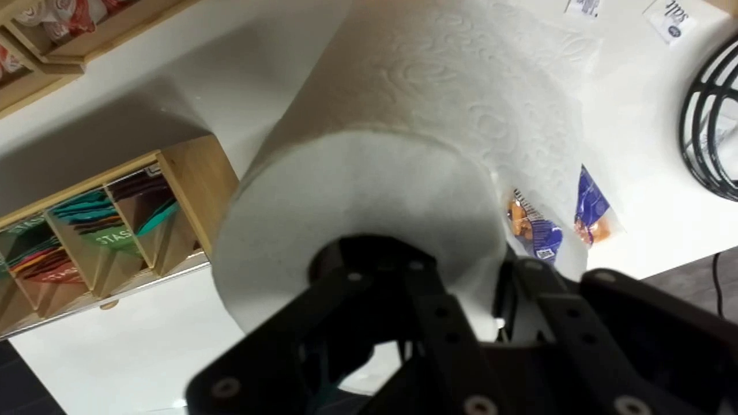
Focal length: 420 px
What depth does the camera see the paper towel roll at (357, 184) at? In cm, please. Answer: 12.9
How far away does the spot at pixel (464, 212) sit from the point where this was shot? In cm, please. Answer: 13.3
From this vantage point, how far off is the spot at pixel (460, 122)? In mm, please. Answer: 133
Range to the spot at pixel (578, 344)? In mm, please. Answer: 87
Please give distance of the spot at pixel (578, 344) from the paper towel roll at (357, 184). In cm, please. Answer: 7.2
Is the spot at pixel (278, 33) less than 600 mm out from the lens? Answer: Yes
